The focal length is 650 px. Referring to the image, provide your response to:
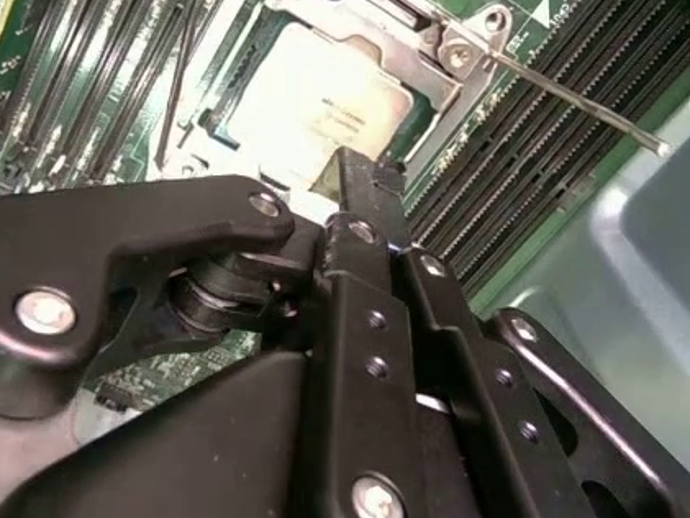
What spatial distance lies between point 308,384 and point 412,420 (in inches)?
0.53

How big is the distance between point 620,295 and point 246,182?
0.12m

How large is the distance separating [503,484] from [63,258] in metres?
0.06

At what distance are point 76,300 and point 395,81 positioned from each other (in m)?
0.13

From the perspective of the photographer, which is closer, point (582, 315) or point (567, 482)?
point (567, 482)

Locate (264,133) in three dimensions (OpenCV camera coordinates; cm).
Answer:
(-2.3, -3.6, 18.3)

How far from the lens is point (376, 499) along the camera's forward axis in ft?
0.21

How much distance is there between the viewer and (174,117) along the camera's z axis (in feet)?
0.60

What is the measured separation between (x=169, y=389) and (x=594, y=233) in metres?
0.16

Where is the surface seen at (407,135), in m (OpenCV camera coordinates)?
(0.018, -0.037, 0.191)

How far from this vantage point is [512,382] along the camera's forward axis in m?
0.10

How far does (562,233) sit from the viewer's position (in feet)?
0.71

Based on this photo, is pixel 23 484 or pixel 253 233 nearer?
pixel 23 484

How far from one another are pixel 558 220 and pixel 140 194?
0.507 ft

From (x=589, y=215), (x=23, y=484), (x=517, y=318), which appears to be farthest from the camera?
(x=589, y=215)

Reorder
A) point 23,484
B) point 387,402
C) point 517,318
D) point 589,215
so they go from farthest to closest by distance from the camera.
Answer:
point 589,215 > point 517,318 > point 387,402 > point 23,484

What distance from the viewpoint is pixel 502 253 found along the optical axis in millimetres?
218

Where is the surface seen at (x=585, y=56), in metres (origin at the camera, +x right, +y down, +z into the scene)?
(0.067, -0.057, 0.181)

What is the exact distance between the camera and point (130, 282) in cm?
8.9

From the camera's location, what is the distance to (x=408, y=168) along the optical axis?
0.653 ft

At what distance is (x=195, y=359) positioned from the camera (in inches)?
9.47

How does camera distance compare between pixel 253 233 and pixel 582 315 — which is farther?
pixel 582 315

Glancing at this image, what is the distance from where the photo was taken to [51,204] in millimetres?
82
